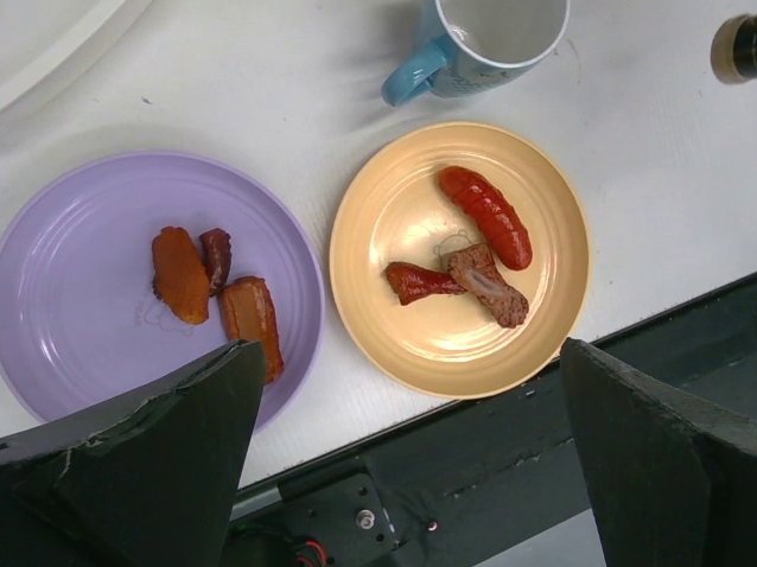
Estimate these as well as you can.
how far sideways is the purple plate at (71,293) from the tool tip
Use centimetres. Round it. Roughly 22 centimetres to the left.
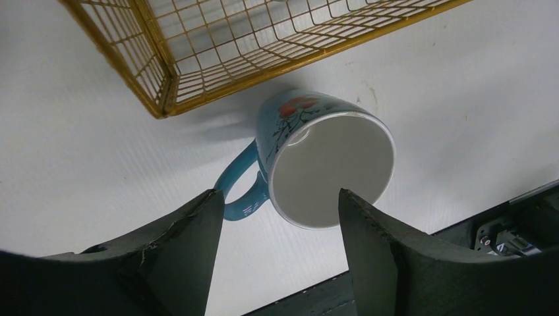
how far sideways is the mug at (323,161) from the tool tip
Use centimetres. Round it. Roughly 3 centimetres to the right.
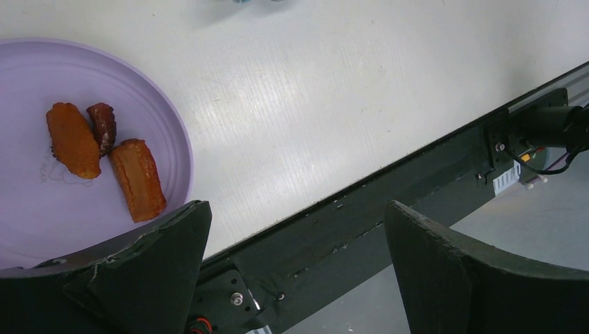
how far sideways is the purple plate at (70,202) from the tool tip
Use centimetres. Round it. Roughly 20 centimetres to the left.
